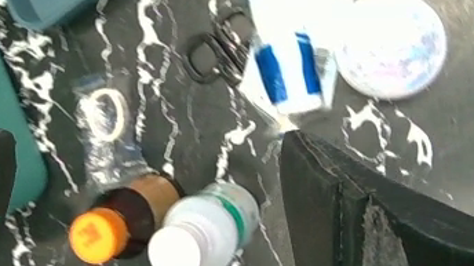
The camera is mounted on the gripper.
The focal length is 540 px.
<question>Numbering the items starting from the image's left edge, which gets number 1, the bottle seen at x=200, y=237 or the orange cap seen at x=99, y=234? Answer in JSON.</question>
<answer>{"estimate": "the orange cap"}</answer>
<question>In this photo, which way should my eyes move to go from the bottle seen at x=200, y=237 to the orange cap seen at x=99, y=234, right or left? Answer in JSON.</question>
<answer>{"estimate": "left"}</answer>
